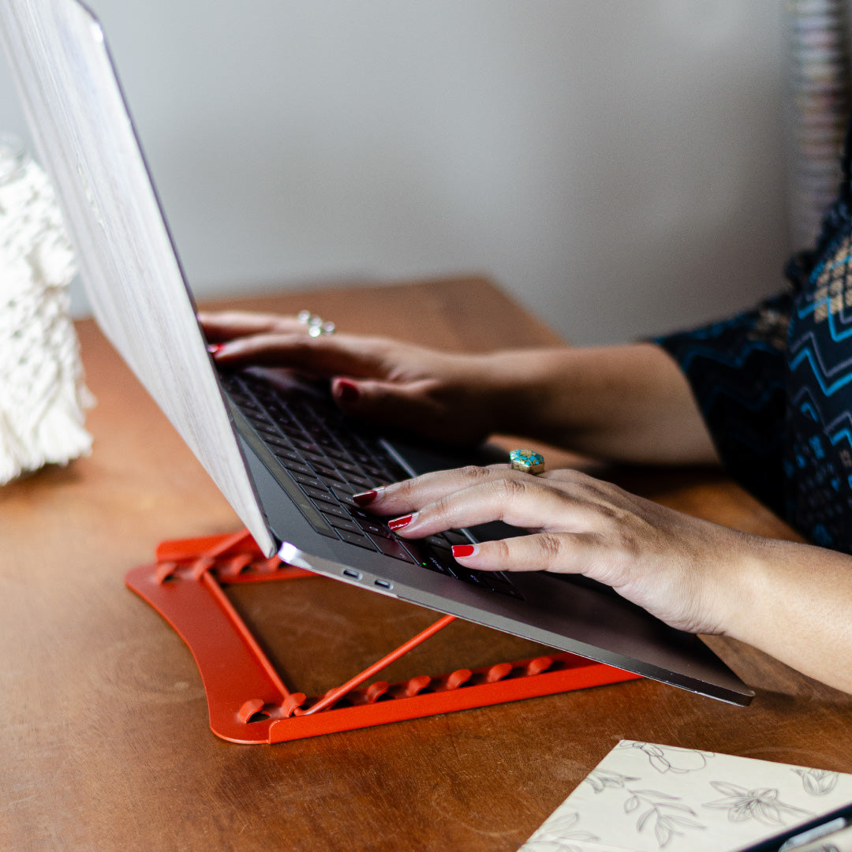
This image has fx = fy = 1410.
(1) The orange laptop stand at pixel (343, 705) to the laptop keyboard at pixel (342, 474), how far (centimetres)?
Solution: Around 11.3 centimeters.
